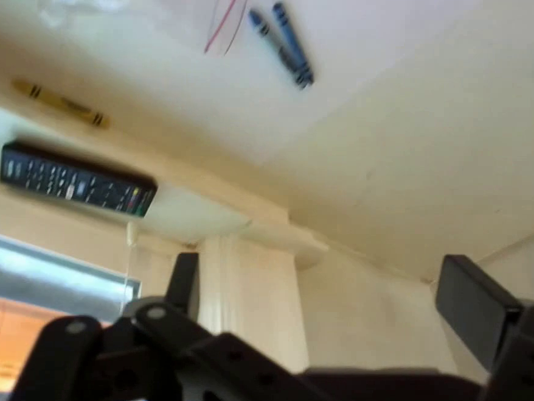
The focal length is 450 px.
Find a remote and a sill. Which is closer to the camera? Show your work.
Remote: at (77, 182), depth ~ 39.9 cm
Sill: at (197, 211), depth ~ 46.2 cm
Depths: 39.9 < 46.2
Closer to the camera: remote
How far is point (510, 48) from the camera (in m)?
0.407
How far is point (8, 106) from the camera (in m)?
0.360
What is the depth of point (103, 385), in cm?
10.7
